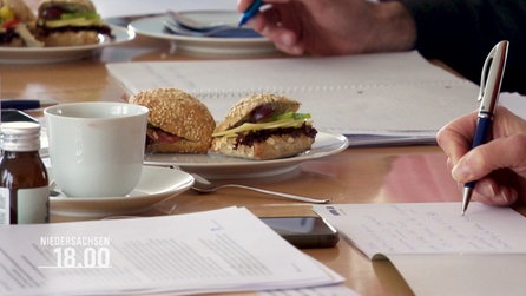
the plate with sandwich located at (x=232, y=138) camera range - 5.4 feet
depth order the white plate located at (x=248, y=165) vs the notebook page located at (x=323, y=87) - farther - The notebook page
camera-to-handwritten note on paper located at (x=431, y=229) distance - 4.9 feet
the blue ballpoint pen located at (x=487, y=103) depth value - 5.2 feet
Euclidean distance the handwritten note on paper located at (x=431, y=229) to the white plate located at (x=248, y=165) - 0.6 feet
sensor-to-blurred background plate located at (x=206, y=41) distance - 7.3 feet
